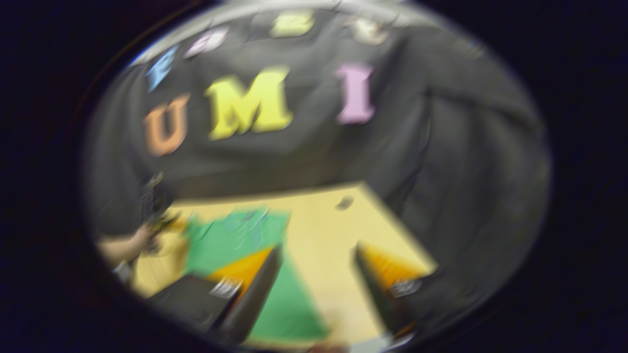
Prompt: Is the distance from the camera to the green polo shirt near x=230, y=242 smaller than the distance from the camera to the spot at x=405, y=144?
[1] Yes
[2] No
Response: 1

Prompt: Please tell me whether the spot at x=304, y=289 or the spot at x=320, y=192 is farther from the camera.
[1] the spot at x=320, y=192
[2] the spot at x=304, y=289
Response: 1

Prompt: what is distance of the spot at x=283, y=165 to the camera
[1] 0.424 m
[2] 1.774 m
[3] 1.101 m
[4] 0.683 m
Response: 4

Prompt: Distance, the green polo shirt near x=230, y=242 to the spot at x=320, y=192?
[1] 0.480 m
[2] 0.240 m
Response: 1

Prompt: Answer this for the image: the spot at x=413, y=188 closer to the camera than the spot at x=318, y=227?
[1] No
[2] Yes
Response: 1

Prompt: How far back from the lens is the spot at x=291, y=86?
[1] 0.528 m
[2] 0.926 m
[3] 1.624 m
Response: 1

